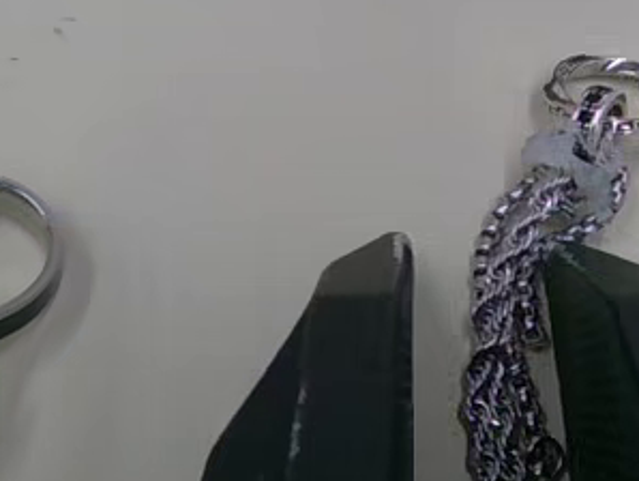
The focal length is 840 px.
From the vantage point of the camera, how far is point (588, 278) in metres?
0.084

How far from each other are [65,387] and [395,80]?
0.058 m

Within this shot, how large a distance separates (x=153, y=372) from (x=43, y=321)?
0.014 metres

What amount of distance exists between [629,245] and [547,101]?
2.5 centimetres

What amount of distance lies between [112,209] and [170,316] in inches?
0.66

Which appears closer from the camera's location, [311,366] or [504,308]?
[311,366]

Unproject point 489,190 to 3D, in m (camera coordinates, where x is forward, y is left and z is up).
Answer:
(0.106, -0.022, 0.006)

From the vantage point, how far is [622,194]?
0.339ft

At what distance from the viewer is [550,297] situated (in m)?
0.097

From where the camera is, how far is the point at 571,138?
10.7 centimetres

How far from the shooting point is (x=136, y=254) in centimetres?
10.3

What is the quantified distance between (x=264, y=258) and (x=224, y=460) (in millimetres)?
35

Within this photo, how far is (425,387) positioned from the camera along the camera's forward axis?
3.72 inches

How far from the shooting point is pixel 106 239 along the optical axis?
104 millimetres

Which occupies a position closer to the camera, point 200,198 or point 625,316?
point 625,316

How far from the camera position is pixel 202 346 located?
9.7cm

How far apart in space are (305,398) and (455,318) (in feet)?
0.103

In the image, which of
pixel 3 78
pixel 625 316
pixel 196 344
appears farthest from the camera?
pixel 3 78

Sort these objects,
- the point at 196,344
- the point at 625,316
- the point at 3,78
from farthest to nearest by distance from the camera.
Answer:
1. the point at 3,78
2. the point at 196,344
3. the point at 625,316

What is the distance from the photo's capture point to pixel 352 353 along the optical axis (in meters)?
0.077

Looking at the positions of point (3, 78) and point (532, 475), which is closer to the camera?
point (532, 475)

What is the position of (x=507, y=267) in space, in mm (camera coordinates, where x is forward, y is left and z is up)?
(101, -23, -3)

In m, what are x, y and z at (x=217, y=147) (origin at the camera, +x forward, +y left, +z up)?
(0.111, 0.013, 0.012)
